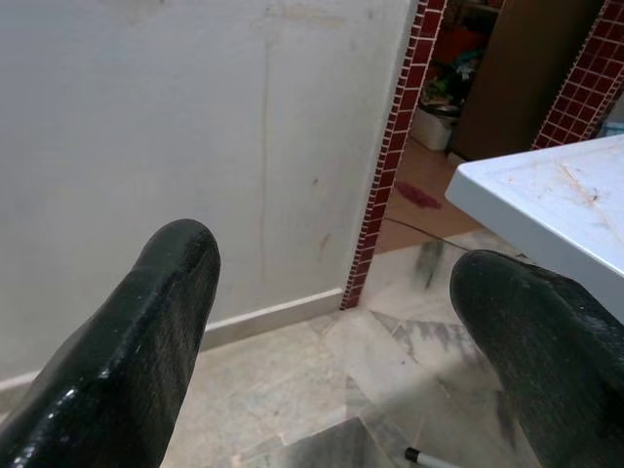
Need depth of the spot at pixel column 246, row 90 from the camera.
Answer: 71.5 centimetres
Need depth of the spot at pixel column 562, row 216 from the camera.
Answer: 41.6 centimetres
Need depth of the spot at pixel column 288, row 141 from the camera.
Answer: 81.7 centimetres
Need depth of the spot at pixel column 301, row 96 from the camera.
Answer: 77.5 centimetres
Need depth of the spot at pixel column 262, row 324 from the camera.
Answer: 107.8 centimetres
